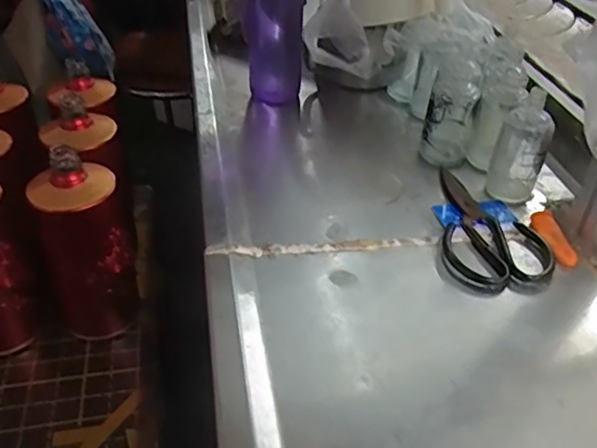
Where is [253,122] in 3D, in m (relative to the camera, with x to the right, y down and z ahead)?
(-0.060, -0.137, 0.808)

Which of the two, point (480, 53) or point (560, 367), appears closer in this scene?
point (560, 367)

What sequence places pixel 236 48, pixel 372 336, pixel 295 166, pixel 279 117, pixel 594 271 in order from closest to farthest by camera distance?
1. pixel 372 336
2. pixel 594 271
3. pixel 295 166
4. pixel 279 117
5. pixel 236 48

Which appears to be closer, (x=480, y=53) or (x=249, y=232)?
(x=249, y=232)

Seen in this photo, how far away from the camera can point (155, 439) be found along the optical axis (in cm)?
56.0

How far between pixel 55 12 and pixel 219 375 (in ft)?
3.96

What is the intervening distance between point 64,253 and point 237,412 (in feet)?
1.12

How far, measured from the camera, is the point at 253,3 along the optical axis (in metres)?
0.75

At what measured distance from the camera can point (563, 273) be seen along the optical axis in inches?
23.56

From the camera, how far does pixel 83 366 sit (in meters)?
0.62

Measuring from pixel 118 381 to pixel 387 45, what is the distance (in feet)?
1.70

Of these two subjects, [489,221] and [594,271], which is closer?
[594,271]

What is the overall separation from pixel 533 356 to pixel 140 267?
0.46 metres

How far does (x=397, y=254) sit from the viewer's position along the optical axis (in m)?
0.60

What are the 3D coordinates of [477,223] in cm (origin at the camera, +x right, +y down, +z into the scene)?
(19.0, 0.0, 64.1)

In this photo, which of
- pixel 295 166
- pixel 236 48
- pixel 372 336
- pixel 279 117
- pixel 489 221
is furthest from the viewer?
pixel 236 48

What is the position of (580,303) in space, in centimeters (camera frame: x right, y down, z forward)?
(28.0, 7.9, 59.9)

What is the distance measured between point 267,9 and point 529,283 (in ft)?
1.48

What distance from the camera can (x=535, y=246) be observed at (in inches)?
24.17

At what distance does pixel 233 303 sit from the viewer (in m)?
0.51

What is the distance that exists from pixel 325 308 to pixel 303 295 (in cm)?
2.3

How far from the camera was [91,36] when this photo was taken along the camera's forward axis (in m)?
1.45

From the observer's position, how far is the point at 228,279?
53.9 centimetres
